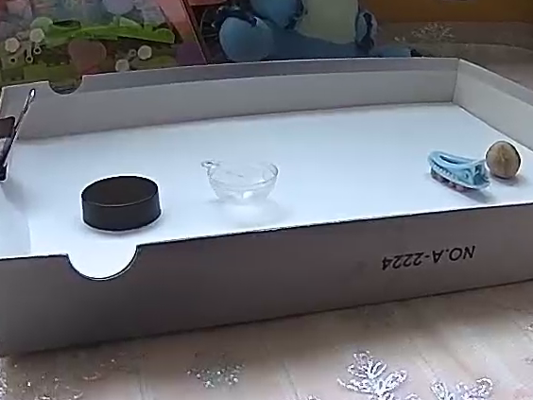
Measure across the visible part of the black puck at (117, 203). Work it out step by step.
Physical size ≈ 3.3 cm
Endpoints: (81, 203), (160, 203)
Apparent size = 160 - 81 = 79 px
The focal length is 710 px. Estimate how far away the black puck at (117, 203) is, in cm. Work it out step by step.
Distance = focal length * physical size / apparent size = 710 * 3.3 / 79 = 29.7 cm
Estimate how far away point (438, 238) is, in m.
0.235
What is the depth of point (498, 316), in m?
0.241
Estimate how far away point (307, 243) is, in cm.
22.0
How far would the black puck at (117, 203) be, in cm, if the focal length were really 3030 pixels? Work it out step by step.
Distance = focal length * physical size / apparent size = 3030 * 3.3 / 79 = 126.6 cm
